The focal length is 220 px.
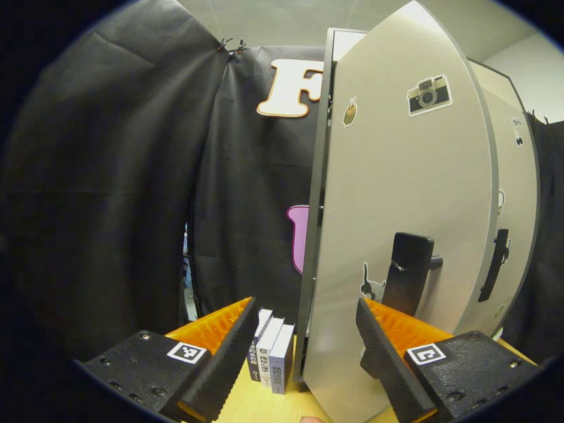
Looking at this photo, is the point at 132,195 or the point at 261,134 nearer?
the point at 132,195

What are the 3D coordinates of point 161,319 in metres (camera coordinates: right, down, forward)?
(-0.413, 0.401, 0.536)

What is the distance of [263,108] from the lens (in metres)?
0.668

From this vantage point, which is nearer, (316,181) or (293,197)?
(316,181)

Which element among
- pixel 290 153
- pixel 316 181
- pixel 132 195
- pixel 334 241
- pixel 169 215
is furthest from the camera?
pixel 290 153

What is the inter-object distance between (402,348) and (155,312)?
0.709 m

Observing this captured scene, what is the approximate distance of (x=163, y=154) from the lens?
535mm

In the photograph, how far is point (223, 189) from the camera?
0.722 meters

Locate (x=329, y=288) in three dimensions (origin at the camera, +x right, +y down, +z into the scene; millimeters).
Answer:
(68, 133, 294)

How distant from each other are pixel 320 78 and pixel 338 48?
0.351m

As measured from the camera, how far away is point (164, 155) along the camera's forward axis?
1.770ft

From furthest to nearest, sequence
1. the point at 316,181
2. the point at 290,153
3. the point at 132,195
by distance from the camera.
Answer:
the point at 290,153 → the point at 132,195 → the point at 316,181

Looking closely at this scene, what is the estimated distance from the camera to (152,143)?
0.487m

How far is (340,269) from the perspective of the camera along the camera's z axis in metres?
0.268

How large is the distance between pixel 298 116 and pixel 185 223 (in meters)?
0.561

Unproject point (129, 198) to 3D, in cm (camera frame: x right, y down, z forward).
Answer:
(-39.8, -3.5, 44.5)

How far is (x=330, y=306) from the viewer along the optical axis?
286 mm

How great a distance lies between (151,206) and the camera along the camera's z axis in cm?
52.2

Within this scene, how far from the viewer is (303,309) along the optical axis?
1.139 ft

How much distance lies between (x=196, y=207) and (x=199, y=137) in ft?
0.891

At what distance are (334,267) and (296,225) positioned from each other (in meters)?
0.415

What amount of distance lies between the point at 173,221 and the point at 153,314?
1.158ft

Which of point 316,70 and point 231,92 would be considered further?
point 231,92
